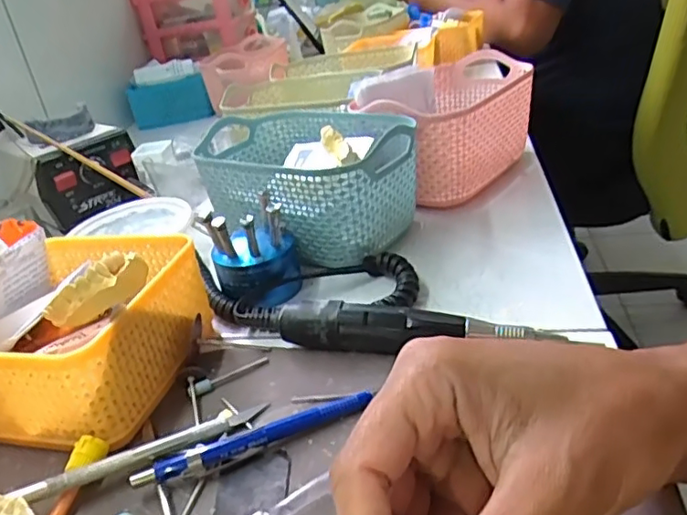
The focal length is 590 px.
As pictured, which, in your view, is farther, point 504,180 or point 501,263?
point 504,180

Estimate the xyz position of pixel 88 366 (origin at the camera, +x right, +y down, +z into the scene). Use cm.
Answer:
(-12.3, 5.2, 27.6)

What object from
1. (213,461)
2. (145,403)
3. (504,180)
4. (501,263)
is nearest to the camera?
(213,461)

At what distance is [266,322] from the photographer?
0.360 m

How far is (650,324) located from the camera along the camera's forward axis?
1.674m

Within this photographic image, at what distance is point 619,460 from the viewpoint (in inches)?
6.78

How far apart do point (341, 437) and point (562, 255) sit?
0.214 meters

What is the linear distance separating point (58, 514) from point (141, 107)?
78.6cm

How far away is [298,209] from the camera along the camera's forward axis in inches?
16.42

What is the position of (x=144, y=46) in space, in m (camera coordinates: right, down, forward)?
(-0.365, -0.388, 1.062)

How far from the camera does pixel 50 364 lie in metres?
0.271

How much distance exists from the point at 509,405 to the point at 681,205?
1.248 metres

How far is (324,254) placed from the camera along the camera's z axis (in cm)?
42.8

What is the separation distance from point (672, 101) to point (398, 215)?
2.995ft

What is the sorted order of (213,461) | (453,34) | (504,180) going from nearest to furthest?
(213,461) < (504,180) < (453,34)

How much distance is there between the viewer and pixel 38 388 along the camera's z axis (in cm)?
28.1

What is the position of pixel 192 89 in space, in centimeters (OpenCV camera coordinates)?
(-23.7, -26.4, 91.1)

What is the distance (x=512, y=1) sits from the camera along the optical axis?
107.0 centimetres

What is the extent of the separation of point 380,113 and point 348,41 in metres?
0.590

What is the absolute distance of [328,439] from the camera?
0.288 metres

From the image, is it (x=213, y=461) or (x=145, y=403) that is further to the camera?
(x=145, y=403)

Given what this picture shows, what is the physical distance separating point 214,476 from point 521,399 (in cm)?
15.9

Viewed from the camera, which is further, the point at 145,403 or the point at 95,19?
the point at 95,19
